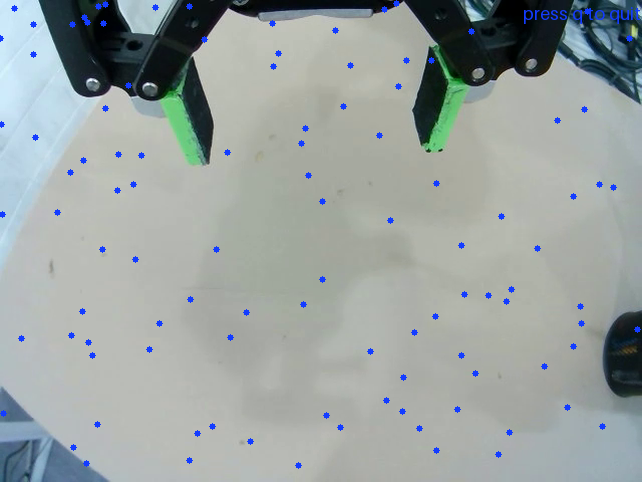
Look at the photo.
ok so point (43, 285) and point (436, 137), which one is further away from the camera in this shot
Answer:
point (43, 285)
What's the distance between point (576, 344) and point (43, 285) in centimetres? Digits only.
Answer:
48.7
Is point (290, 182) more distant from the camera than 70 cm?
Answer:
No
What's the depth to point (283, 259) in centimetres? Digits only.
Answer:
27.9
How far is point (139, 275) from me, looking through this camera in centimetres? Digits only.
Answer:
27.8
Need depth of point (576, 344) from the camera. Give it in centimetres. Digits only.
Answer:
24.2
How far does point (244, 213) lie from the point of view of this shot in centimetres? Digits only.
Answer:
29.3
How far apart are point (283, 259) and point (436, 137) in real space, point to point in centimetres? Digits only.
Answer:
18.1
